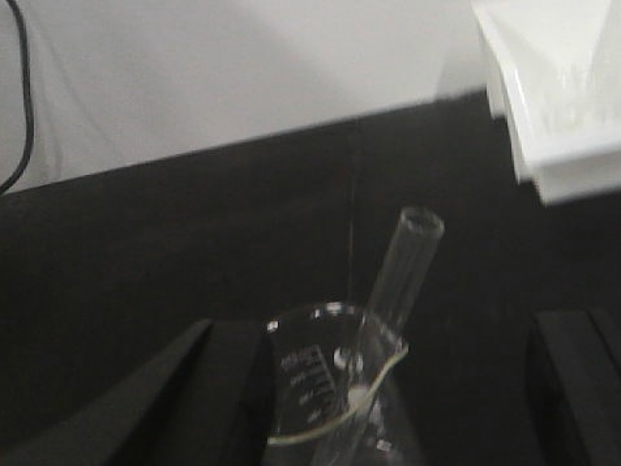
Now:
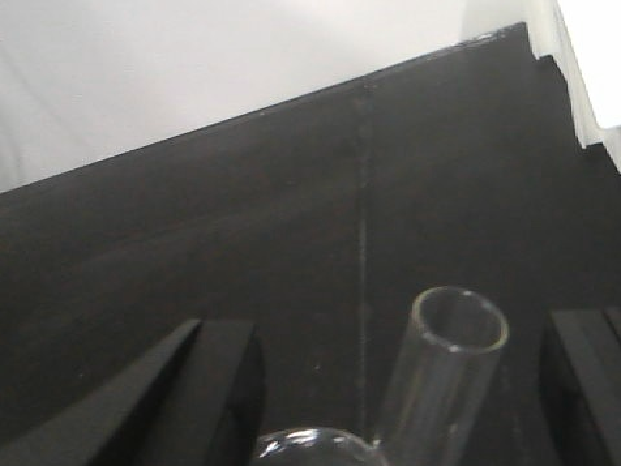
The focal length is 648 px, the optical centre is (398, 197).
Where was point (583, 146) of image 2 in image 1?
[519, 183]
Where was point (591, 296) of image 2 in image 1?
[513, 280]
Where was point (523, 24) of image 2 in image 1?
[484, 90]
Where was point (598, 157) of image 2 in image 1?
[528, 191]
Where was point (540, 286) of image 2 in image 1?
[479, 273]
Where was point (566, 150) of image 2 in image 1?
[507, 184]
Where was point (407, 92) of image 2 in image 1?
[391, 131]
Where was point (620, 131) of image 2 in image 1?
[543, 169]
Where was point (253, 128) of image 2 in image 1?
[261, 149]
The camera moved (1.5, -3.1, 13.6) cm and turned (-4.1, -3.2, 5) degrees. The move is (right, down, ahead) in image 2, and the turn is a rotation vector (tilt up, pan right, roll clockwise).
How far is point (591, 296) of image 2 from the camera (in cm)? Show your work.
Match in image 1: (513, 280)
Lens distortion: small
Without the rotation = (513, 280) rotated by (4.1, 3.2, -5) degrees = (555, 222)
Disparity in y = 222 - 296 = -74 px
Pixels from centre = 222 - 197 = 25 px
Depth = (focal length * move down - pixels from centre * move ahead) / disparity = (648 * (-3.1) - 25 * 13.6) / (-74) = (-2008.8 - 340) / (-74) = -2348.8 / (-74) = 31.7 cm
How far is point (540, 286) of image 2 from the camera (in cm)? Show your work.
Match in image 1: (479, 273)
Lens distortion: small
Without the rotation = (479, 273) rotated by (4.1, 3.2, -5) degrees = (520, 218)
Disparity in y = 218 - 286 = -68 px
Pixels from centre = 218 - 197 = 21 px
Depth = (focal length * move down - pixels from centre * move ahead) / disparity = (648 * (-3.1) - 21 * 13.6) / (-68) = (-2008.8 - 285.6) / (-68) = -2294.4 / (-68) = 33.7 cm
